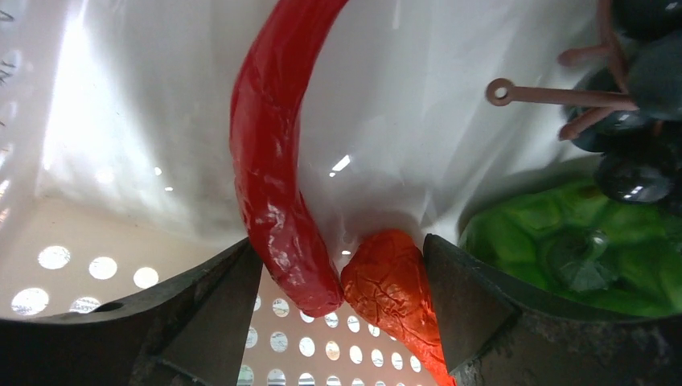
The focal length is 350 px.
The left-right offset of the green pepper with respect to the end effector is 80 millimetres to the right.
